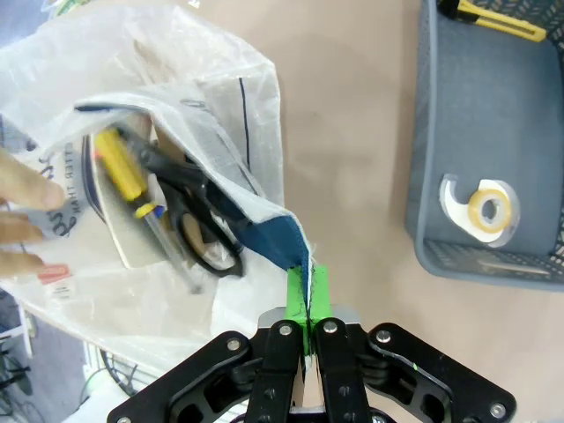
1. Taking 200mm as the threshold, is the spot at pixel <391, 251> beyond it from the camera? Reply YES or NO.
YES
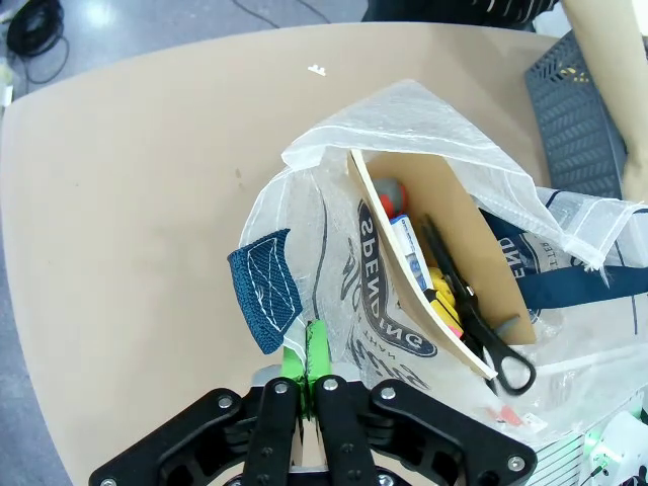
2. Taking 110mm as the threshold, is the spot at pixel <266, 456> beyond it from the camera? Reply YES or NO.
NO
